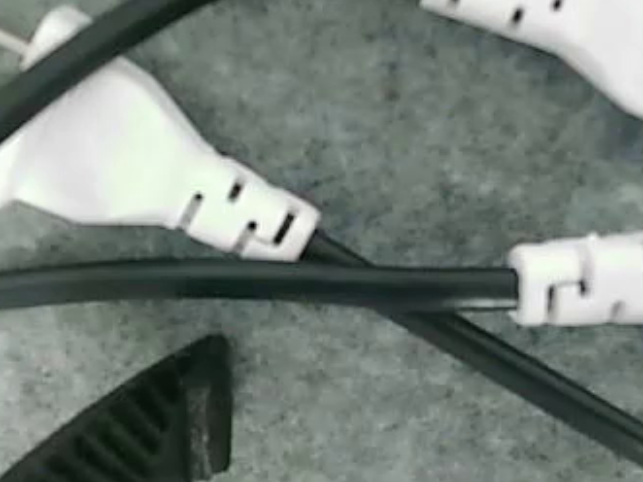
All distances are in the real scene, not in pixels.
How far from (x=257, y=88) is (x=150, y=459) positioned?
0.046 m

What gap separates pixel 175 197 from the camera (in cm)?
10.6

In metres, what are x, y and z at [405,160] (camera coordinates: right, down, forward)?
(0.011, -0.010, 0.112)

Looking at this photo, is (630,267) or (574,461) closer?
(630,267)

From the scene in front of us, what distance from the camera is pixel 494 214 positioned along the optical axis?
11.4 cm

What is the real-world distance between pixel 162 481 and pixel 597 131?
2.65 inches

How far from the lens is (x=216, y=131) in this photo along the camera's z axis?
0.364 feet

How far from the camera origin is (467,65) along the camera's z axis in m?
0.108

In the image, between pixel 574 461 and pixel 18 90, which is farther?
pixel 574 461

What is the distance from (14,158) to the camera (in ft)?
0.336

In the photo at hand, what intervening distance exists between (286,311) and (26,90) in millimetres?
45

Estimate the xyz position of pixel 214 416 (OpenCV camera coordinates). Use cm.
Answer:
(-1.4, 2.2, 11.1)

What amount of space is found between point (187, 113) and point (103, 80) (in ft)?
0.041

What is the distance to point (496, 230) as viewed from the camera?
0.114 meters

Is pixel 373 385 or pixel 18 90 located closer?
pixel 18 90

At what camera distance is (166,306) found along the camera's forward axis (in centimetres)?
11.8

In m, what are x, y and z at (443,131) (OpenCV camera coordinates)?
(0.015, -0.014, 0.111)

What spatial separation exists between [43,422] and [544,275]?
72mm

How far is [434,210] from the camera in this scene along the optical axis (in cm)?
11.4

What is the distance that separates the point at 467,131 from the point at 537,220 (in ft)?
0.049

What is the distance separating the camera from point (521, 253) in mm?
102
